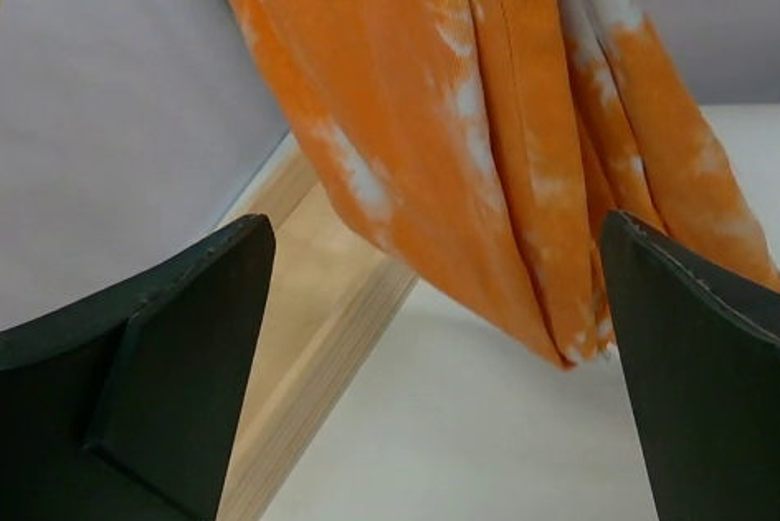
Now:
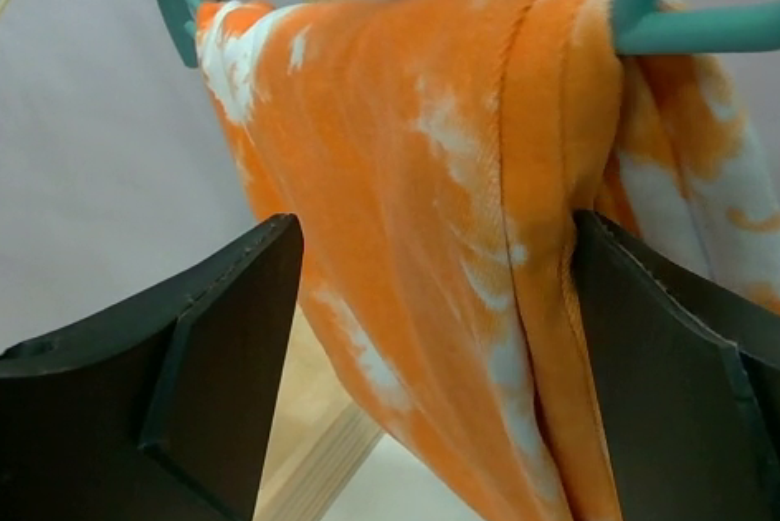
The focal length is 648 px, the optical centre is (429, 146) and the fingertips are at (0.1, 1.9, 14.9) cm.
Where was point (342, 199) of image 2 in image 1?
[339, 27]
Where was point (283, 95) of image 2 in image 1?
out of view
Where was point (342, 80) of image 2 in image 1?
out of view
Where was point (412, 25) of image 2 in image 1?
out of view
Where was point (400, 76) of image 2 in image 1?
out of view
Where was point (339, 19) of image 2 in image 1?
out of view
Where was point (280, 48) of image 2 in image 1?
out of view
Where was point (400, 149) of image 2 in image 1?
out of view
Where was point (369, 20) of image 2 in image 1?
out of view
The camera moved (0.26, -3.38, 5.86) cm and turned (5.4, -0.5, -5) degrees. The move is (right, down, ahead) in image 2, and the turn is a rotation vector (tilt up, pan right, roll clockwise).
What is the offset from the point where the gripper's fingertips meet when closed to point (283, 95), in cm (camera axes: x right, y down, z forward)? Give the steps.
Same point in image 1: out of view, so can't triangulate
Depth: about 22.0 cm
Right of the camera = (x - centre x) * depth / focal length = (283 - 429) * 22.0 / 648 = -5.0 cm
Down from the camera = (y - centre y) * depth / focal length = (95 - 146) * 22.0 / 648 = -1.7 cm
Offset = (right, down, depth) - fingertips = (-5.0, -1.7, 22.0) - (0.1, 1.9, 14.9) = (-5.1, -3.6, 7.1) cm
Between the fingers? no
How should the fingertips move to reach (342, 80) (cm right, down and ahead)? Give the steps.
Same point in image 1: out of view, so can't triangulate
Depth: about 18.5 cm
Right of the camera = (x - centre x) * depth / focal length = (342 - 429) * 18.5 / 648 = -2.5 cm
Down from the camera = (y - centre y) * depth / focal length = (80 - 146) * 18.5 / 648 = -1.9 cm
Offset = (right, down, depth) - fingertips = (-2.5, -1.9, 18.5) - (0.1, 1.9, 14.9) = (-2.6, -3.8, 3.6) cm
Between the fingers? no
